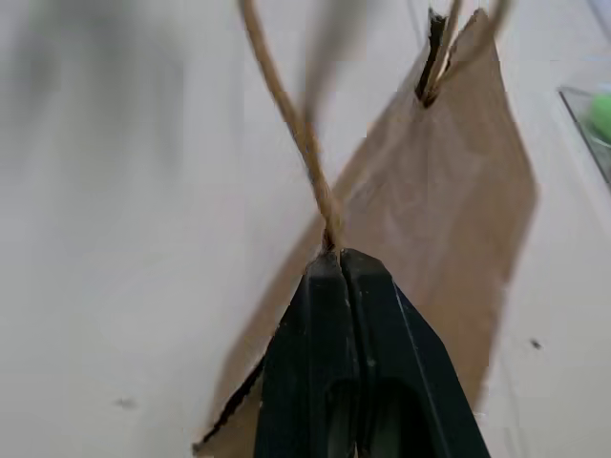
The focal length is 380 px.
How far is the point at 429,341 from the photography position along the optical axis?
6.7 centimetres

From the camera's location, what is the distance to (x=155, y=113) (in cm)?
24.5

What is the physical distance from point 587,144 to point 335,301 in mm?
488

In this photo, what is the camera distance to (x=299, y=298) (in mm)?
74

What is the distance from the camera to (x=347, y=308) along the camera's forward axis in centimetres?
6.9

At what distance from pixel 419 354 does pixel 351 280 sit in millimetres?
19

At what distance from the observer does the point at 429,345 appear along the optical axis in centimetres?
6.6

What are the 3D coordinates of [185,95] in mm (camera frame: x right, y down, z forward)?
(-78, -92, 259)

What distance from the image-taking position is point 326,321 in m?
0.067

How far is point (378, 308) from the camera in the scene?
6.9cm

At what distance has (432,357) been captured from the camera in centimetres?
6.4

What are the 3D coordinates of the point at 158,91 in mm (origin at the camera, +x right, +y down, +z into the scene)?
(-95, -93, 254)

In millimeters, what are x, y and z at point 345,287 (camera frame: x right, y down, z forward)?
(9, 12, 74)

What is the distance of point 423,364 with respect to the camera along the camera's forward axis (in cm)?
6.2
